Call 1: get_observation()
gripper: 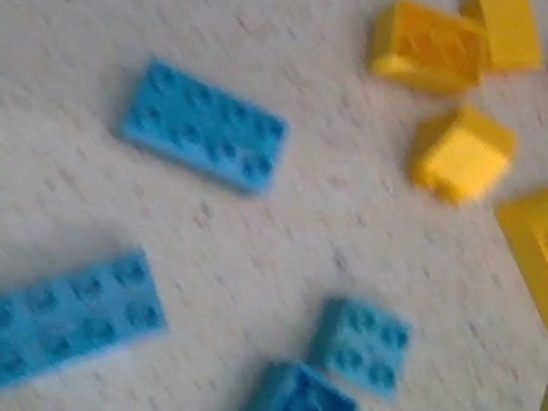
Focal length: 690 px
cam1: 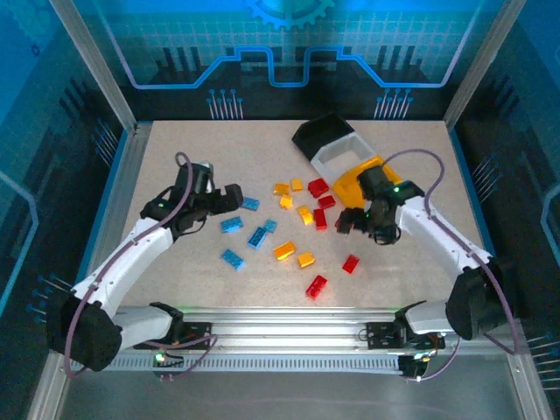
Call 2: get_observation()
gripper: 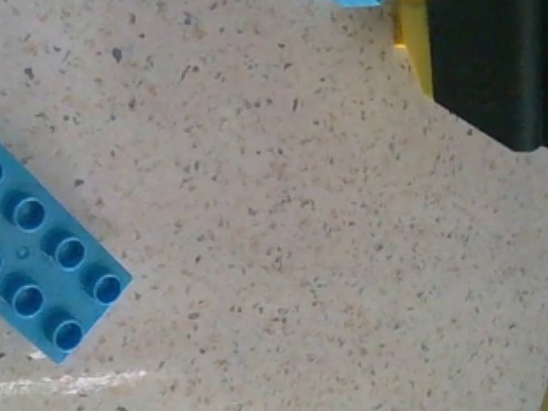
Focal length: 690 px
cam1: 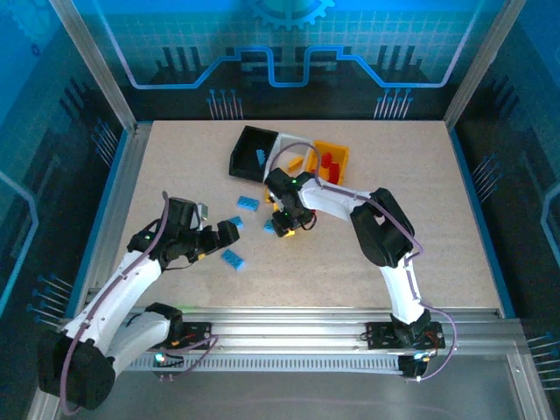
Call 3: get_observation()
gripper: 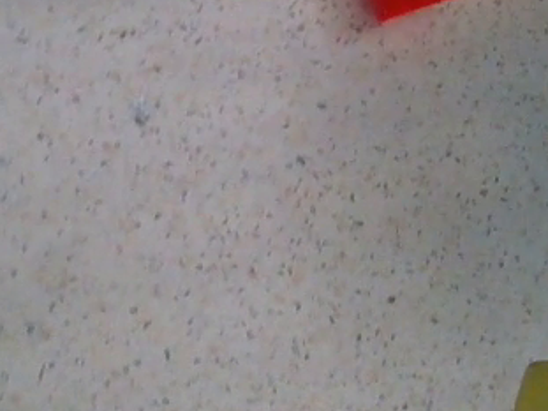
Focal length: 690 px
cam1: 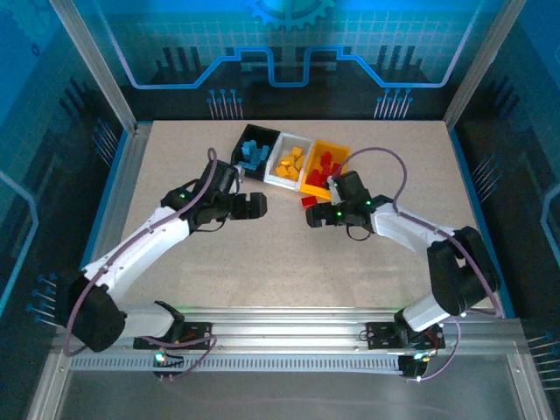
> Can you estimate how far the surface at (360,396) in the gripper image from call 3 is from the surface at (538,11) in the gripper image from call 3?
around 21.0 cm
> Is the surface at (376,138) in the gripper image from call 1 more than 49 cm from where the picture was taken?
no
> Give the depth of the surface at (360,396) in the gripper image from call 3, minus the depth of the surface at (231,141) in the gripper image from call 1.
4.1 cm
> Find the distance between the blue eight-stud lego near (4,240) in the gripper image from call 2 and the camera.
around 17.0 cm
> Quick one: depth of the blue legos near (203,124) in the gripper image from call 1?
around 26.6 cm
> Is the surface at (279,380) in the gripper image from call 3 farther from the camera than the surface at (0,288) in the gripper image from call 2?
yes
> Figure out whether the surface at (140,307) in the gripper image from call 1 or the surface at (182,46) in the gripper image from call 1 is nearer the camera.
the surface at (140,307) in the gripper image from call 1
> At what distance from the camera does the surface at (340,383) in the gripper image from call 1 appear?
around 29.7 cm
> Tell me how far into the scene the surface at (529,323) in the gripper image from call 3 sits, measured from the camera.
around 34.8 cm
